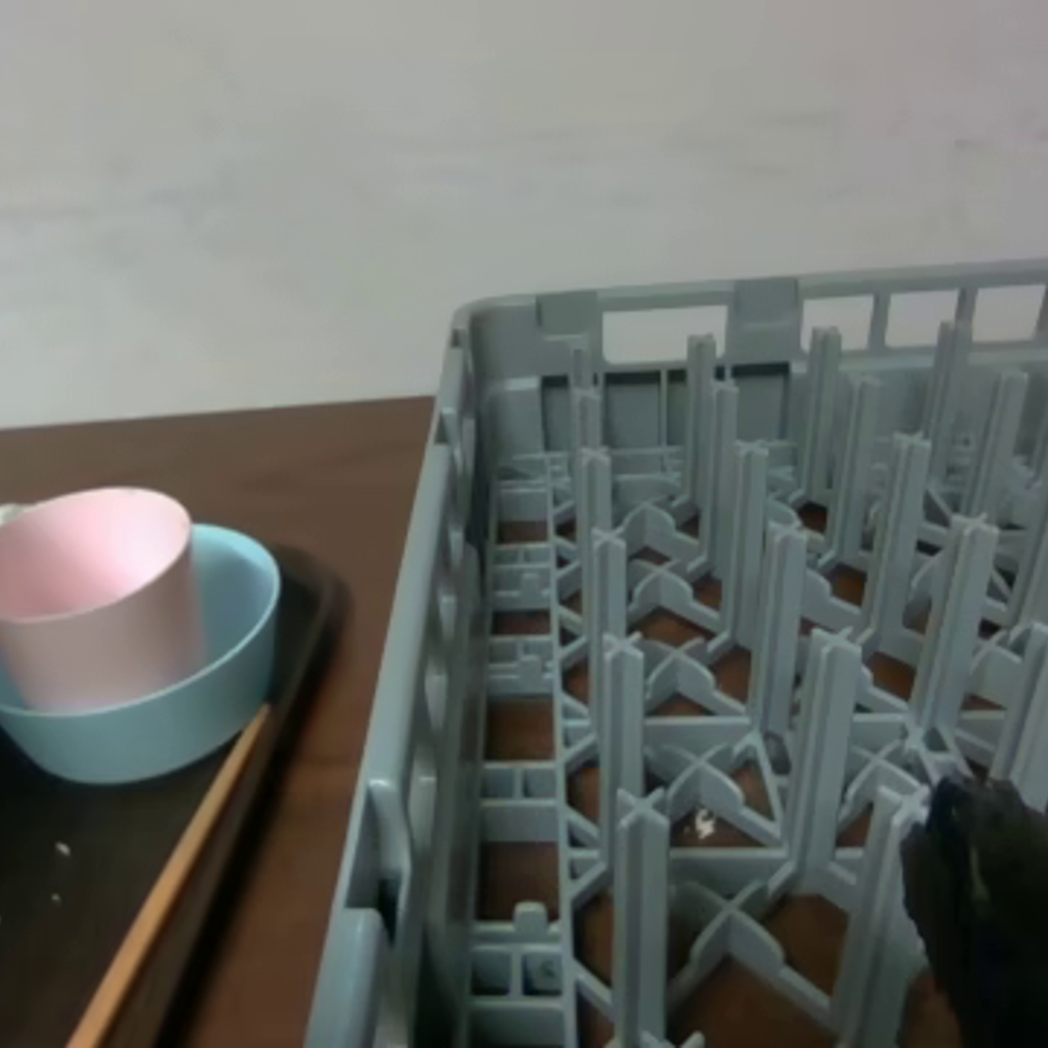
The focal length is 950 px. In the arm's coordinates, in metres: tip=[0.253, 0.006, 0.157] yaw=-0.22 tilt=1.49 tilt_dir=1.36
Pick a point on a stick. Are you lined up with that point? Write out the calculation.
Stick: at (123, 973)
Where the gripper would land if lowered vertically: below the picture
Gap right in the picture ≈ -0.108 m
Gap up in the picture ≈ 0.103 m
Picture right, in the arm's axes = (cos(yaw), sin(yaw)) = (cos(-0.22), sin(-0.22)) = (0.976, -0.218)
Picture up, in the arm's axes = (-sin(yaw), cos(yaw)) = (0.218, 0.976)
Move = gap right · picture right + gap up · picture up = -0.108 · (0.976, -0.218) + 0.103 · (0.218, 0.976) = (-0.083, 0.124) m
Goal = tip + move = (0.253, 0.006) + (-0.083, 0.124) = (0.170, 0.130) m
Distance to move = √((-0.083)² + 0.124²) = 0.149 m
Lined up (within 0.02 m)? 0.149 ≥ 0.02, so no
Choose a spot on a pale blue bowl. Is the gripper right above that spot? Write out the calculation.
Pale blue bowl: at (135, 740)
Where the gripper would land if lowered vertically: below the picture
Gap right in the picture ≈ -0.117 m
Gap up in the picture ≈ 0.171 m
Picture right, in the arm's axes = (cos(yaw), sin(yaw)) = (cos(-0.22), sin(-0.22)) = (0.976, -0.218)
Picture up, in the arm's axes = (-sin(yaw), cos(yaw)) = (0.218, 0.976)
Move = gap right · picture right + gap up · picture up = -0.117 · (0.976, -0.218) + 0.171 · (0.218, 0.976) = (-0.077, 0.192) m
Goal = tip + move = (0.253, 0.006) + (-0.077, 0.192) = (0.176, 0.198) m
Distance to move = √((-0.077)² + 0.192²) = 0.207 m
Lined up (within 0.02 m)? 0.207 ≥ 0.02, so no
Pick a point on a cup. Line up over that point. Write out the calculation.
Cup: at (77, 580)
Where the gripper would land if lowered vertically: below the picture
Gap right in the picture ≈ -0.143 m
Gap up in the picture ≈ 0.219 m
Picture right, in the arm's axes = (cos(yaw), sin(yaw)) = (cos(-0.22), sin(-0.22)) = (0.976, -0.218)
Picture up, in the arm's axes = (-sin(yaw), cos(yaw)) = (0.218, 0.976)
Move = gap right · picture right + gap up · picture up = -0.143 · (0.976, -0.218) + 0.219 · (0.218, 0.976) = (-0.092, 0.245) m
Goal = tip + move = (0.253, 0.006) + (-0.092, 0.245) = (0.161, 0.251) m
Distance to move = √((-0.092)² + 0.245²) = 0.262 m
Lined up before the move (within 0.02 m)? 0.262 ≥ 0.02, so no
